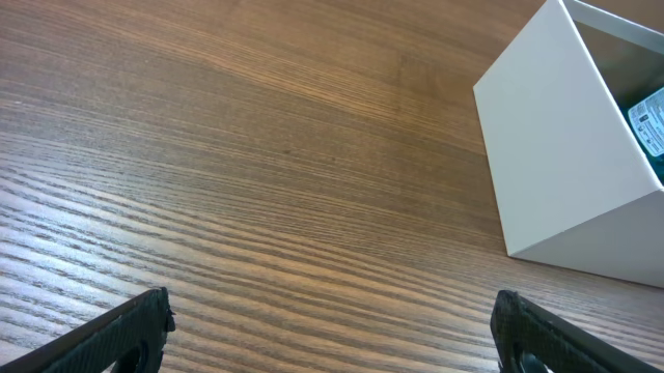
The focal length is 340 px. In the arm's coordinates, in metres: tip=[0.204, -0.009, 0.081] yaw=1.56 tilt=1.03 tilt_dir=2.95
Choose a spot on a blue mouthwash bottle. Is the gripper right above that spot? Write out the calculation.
Blue mouthwash bottle: pixel (644, 117)
Where the gripper would land: (278, 343)
Error right in the picture ≈ 0.310 m
Error up in the picture ≈ 0.193 m
Picture right, in the arm's axes = (cos(yaw), sin(yaw)) = (cos(1.56), sin(1.56)) = (0.011, 1.000)
Picture up, in the arm's axes = (-sin(yaw), cos(yaw)) = (-1.000, 0.011)
Move = error right · picture right + error up · picture up = 0.310 · (0.011, 1.000) + 0.193 · (-1.000, 0.011) = (-0.190, 0.312) m
Target = tip + move = (0.204, -0.009) + (-0.190, 0.312) = (0.014, 0.303) m
Length of the move = √((-0.190)² + 0.312²) = 0.365 m
Lined up (within 0.02 m)? 0.365 ≥ 0.02, so no
